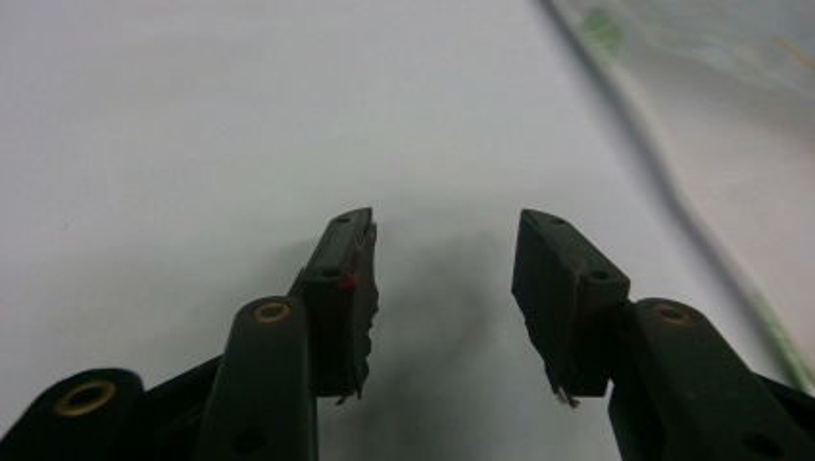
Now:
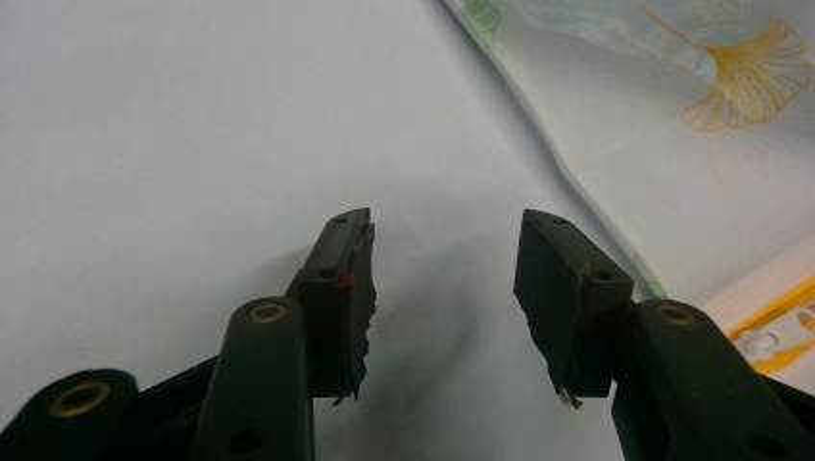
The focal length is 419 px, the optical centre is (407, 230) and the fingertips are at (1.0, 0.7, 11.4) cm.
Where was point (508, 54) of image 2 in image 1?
[627, 73]
